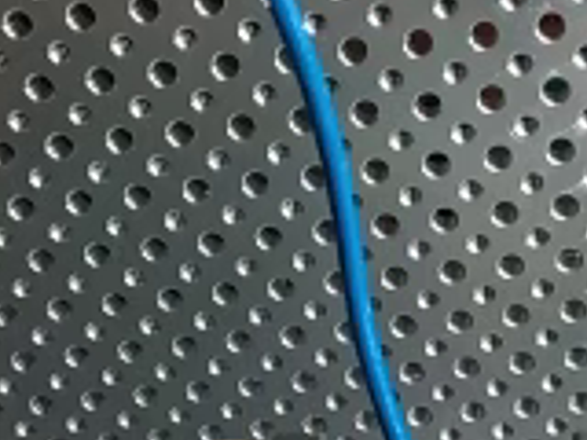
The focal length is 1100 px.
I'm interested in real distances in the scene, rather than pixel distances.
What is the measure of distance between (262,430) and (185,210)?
96 millimetres

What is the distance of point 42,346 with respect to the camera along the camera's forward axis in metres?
0.41

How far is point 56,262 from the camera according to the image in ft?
1.29

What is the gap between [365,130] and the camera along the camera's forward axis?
0.35m

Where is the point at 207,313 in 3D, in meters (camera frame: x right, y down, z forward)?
(-0.031, 0.033, 0.399)

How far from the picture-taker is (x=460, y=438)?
40.6cm

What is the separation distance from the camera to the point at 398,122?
0.35 meters

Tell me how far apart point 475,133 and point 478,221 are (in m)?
0.03

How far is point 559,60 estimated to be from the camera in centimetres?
33.4

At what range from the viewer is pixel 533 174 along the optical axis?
35.3cm

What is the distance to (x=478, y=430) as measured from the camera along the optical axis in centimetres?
40.2

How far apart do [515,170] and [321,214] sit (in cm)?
6.6

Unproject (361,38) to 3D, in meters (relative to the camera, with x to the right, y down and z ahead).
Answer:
(0.021, -0.055, 0.341)

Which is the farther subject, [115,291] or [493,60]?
[115,291]

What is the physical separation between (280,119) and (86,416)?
0.476 ft

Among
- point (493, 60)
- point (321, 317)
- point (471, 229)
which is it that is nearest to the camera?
point (493, 60)

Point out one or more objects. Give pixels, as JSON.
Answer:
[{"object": "blue cable", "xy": [335, 166]}]
